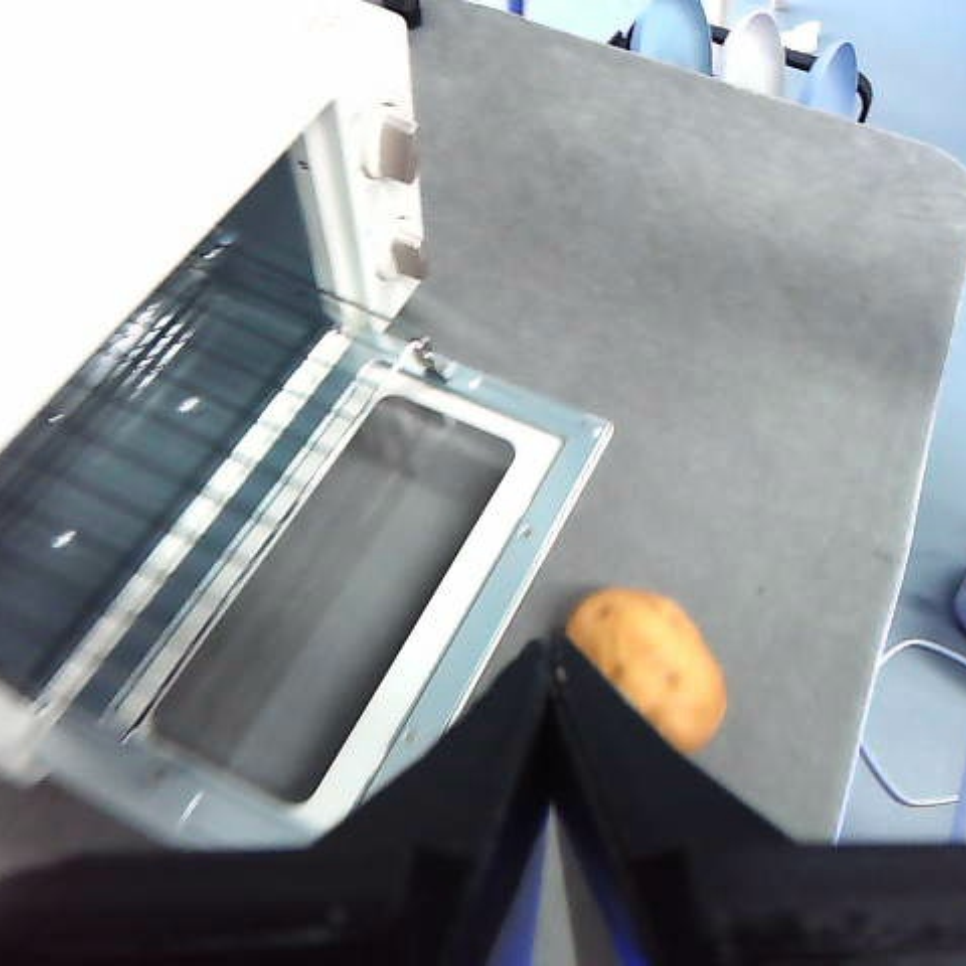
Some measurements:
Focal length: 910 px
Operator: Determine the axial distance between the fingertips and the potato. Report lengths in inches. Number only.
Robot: 11.5
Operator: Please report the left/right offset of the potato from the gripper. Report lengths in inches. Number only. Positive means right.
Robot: 1.7
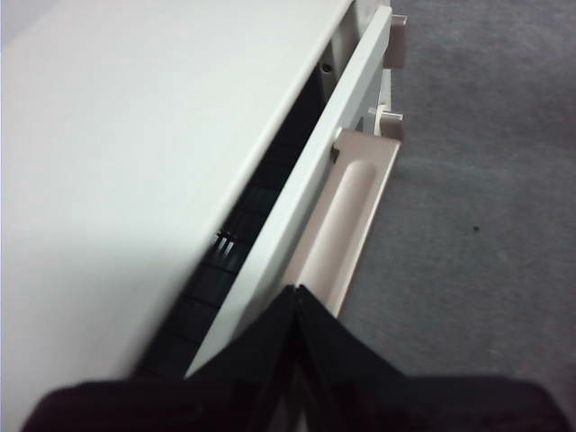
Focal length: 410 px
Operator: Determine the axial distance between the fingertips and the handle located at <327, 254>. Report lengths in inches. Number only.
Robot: 0.8
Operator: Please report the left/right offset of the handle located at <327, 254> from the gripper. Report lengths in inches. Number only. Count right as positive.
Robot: 0.4
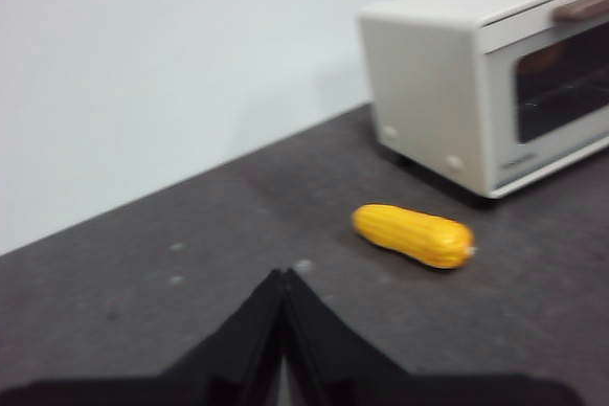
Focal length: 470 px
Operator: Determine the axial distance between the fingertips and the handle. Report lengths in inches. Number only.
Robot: 12.6
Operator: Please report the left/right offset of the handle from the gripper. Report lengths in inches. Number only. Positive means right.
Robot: 10.2
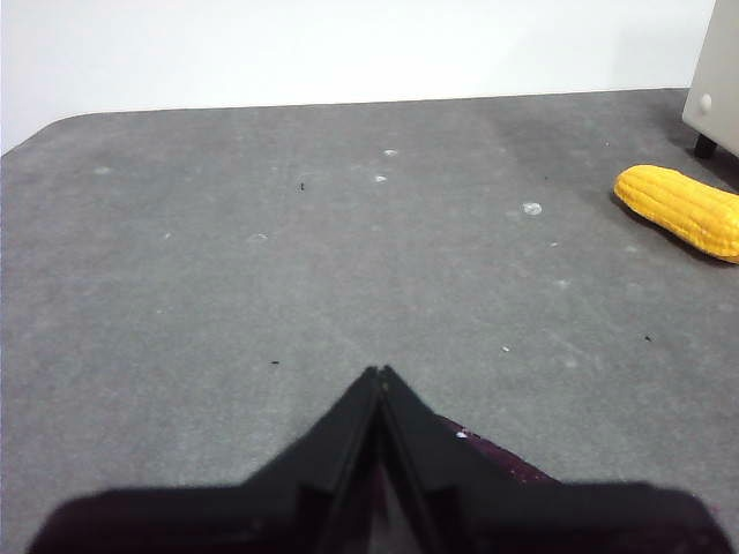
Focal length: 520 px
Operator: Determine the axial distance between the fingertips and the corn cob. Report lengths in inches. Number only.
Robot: 10.1
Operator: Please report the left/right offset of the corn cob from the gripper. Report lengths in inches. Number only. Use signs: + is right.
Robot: 8.8
